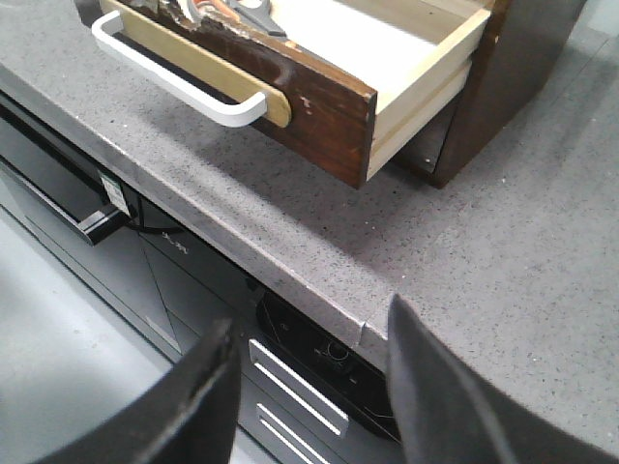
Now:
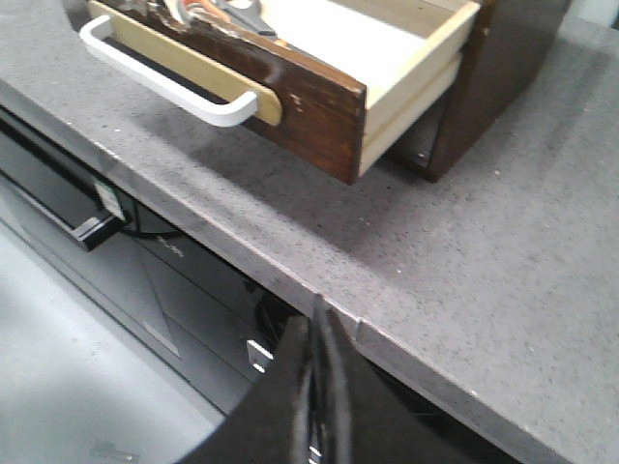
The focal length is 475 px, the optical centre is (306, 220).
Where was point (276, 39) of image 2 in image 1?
[286, 40]
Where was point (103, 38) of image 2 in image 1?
[114, 33]
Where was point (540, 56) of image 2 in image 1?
[551, 64]
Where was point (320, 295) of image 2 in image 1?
[324, 298]
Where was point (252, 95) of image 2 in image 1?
[262, 96]
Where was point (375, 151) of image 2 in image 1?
[383, 156]
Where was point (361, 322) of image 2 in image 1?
[364, 326]
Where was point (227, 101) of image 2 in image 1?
[237, 101]
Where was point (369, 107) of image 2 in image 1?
[379, 113]
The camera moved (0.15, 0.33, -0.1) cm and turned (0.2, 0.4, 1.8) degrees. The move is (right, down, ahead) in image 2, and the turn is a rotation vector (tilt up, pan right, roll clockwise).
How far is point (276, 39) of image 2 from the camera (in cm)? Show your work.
Match in image 1: (286, 40)
Lens distortion: small
Corrected for the turn = (286, 40) rotated by (-0.2, -0.4, -1.8) degrees = (277, 43)
Disparity in y = 43 − 39 = 4 px, too small to triangulate
Estimated depth ≈ 41.1 cm
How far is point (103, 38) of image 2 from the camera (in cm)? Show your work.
Match in image 1: (114, 33)
Lens distortion: small
Corrected for the turn = (114, 33) rotated by (-0.2, -0.4, -1.8) degrees = (105, 41)
Disparity in y = 41 − 38 = 3 px, too small to triangulate
Estimated depth ≈ 39.0 cm
